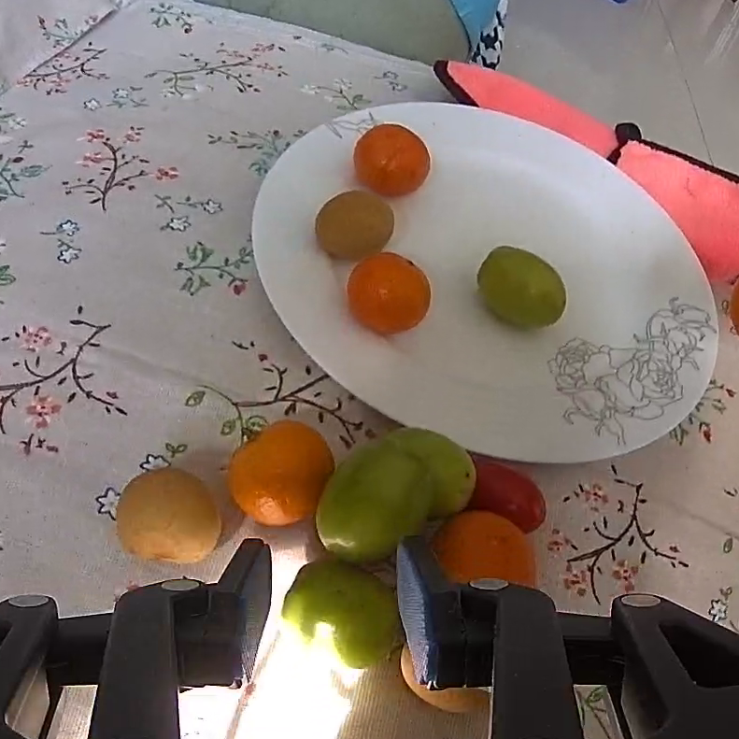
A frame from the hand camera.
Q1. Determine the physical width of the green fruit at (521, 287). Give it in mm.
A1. My estimate is 37 millimeters.

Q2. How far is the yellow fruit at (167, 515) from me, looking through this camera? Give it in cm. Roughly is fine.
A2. The yellow fruit at (167, 515) sits about 19 centimeters away.

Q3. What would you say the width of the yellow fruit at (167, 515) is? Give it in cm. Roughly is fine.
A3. About 3 centimeters across.

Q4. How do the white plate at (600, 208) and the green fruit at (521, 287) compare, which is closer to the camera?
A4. Going with the green fruit.

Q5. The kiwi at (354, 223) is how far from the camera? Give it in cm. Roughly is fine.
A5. Estimated at 26 centimeters.

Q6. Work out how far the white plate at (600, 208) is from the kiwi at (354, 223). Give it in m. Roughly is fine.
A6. I get 0.14 meters.

